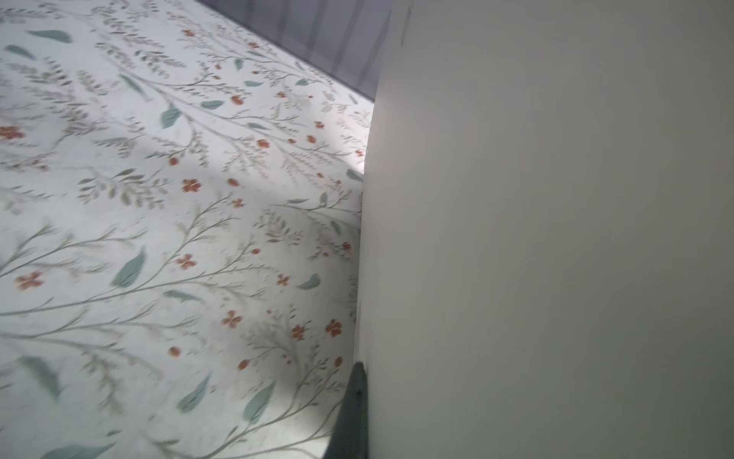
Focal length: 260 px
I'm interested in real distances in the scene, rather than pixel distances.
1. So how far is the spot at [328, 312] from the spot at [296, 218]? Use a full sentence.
Taking depth into account, the spot at [328, 312] and the spot at [296, 218] are 10.6 cm apart.
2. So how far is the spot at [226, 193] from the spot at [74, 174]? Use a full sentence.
Taking depth into account, the spot at [226, 193] and the spot at [74, 174] are 11.2 cm apart.
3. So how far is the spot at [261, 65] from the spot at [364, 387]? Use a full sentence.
Taking depth into account, the spot at [261, 65] and the spot at [364, 387] are 47.4 cm apart.
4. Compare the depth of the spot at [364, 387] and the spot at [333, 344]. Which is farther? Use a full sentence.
Ranking the spot at [364, 387] and the spot at [333, 344] by depth, the farther comes out as the spot at [333, 344].
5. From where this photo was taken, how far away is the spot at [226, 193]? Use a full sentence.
The camera's distance to the spot at [226, 193] comes out to 27.1 cm.
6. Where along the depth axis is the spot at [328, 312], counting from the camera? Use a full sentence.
From the look of it, the spot at [328, 312] is 26.2 cm from the camera.
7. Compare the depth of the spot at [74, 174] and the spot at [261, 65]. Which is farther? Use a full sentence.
Of the spot at [74, 174] and the spot at [261, 65], the camera is farther from the spot at [261, 65].
